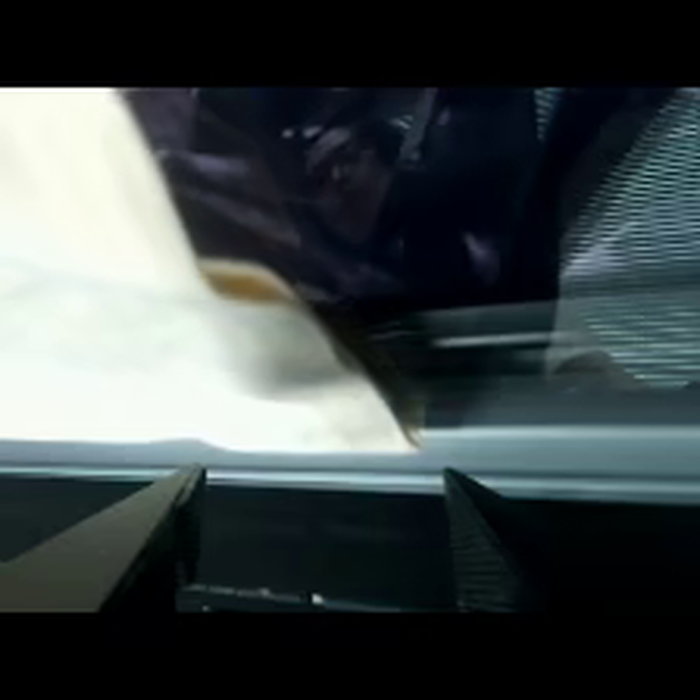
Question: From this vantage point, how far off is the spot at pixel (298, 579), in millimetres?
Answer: 264 mm

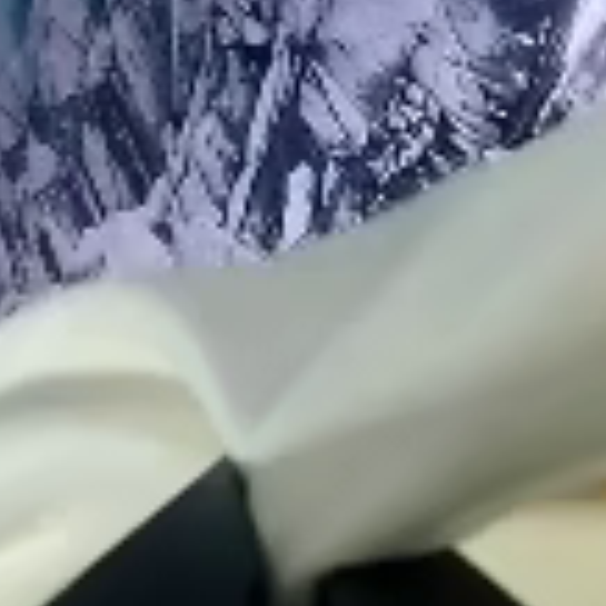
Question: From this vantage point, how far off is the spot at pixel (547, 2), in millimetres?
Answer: 294 mm

